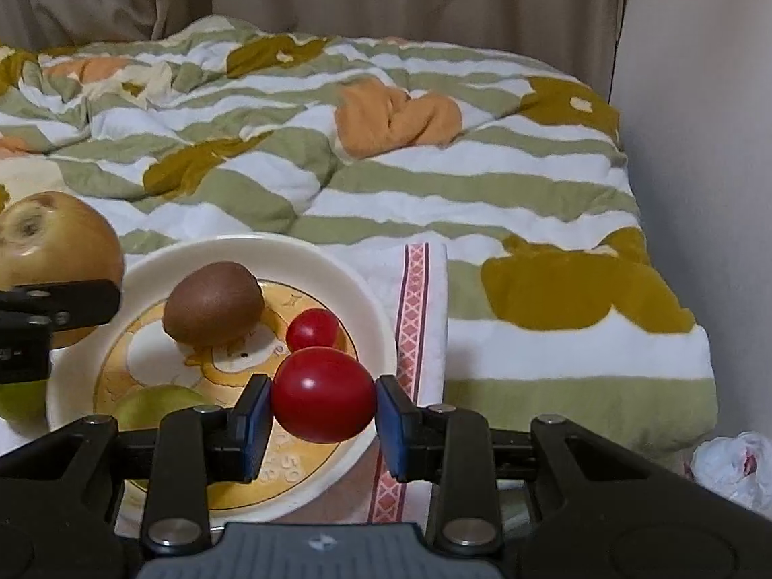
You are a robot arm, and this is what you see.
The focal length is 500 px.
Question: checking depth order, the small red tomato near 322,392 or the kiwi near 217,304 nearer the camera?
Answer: It's the small red tomato.

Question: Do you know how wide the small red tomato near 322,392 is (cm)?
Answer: Probably around 2.8 centimetres.

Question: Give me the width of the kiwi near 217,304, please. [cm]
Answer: 4.8 centimetres or so.

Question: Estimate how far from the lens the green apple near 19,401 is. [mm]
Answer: 256 millimetres from the camera.

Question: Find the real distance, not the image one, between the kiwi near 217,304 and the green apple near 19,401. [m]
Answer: Approximately 0.139 metres.

